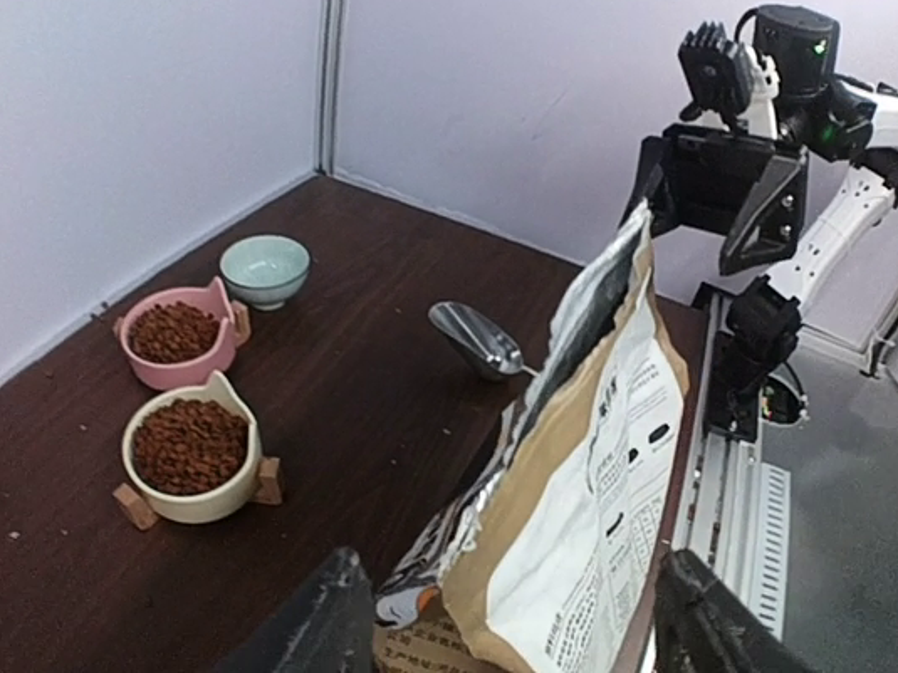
(1) how much to nudge the hand left or right for the cream ceramic bowl seen at 208,506
I need it in centimeters. Reply in plain English.
Solution: The sideways correction needed to align the end effector with the cream ceramic bowl seen at 208,506 is 24.5 cm left.
(2) Distance of the pet food seen at 188,447 from the gripper fingertips in centimeters? Reply in plain English.
Solution: The separation between the fingertips and the pet food seen at 188,447 measures 42.2 cm.
(3) Along the approach axis only, how far from the fingertips to the cream ceramic bowl seen at 208,506 in centimeters? Reply in plain English.
Solution: Along the tool axis, the cream ceramic bowl seen at 208,506 sits beyond the tool tip by 21.8 cm.
